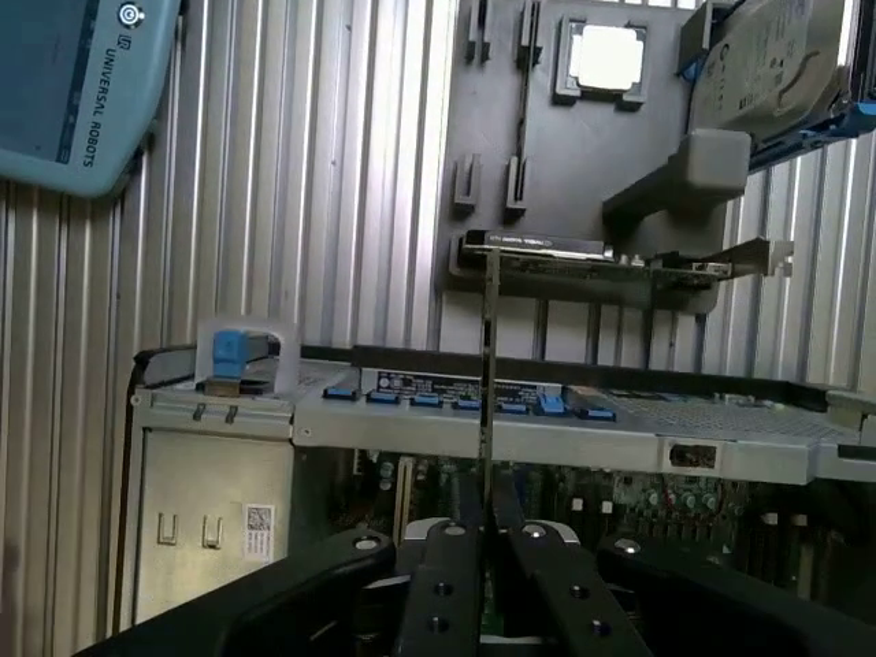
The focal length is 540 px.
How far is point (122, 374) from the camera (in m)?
0.397
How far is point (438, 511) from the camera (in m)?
0.382
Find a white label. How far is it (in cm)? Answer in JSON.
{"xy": [256, 513], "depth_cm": 23.6}
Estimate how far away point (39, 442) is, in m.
0.398
